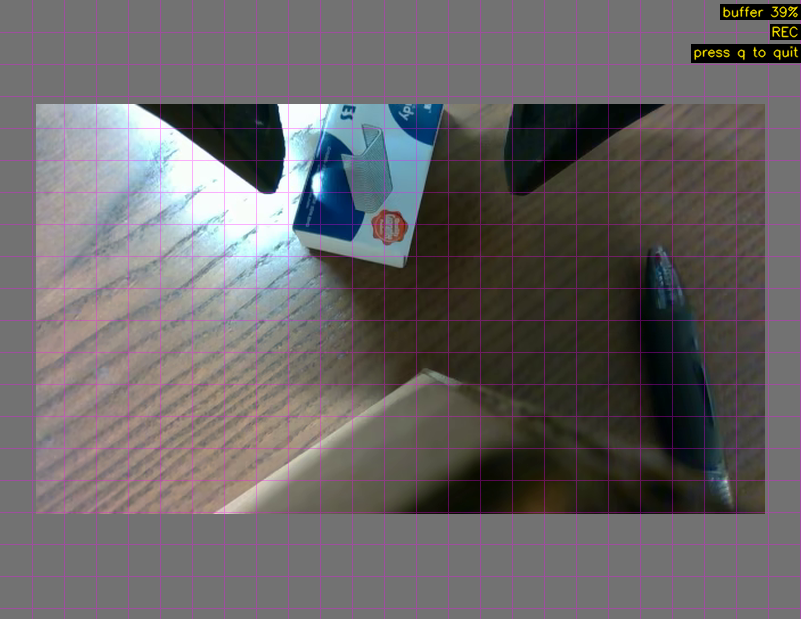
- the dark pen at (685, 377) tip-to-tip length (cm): 5.8
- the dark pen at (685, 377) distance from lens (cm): 9.3
